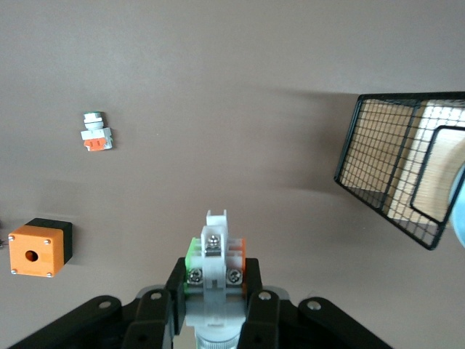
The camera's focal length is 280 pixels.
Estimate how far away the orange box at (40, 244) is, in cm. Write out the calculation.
Physical span ≈ 10.3 cm
Opposite edges: (40, 218), (40, 276)
Span in pixels = 276 - 218 = 58 px
Distance = focal length × physical span / span in pixels = 280 × 10.3 / 58 = 49.7 cm
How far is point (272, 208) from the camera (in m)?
0.529
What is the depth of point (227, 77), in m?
0.463
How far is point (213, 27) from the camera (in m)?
0.442
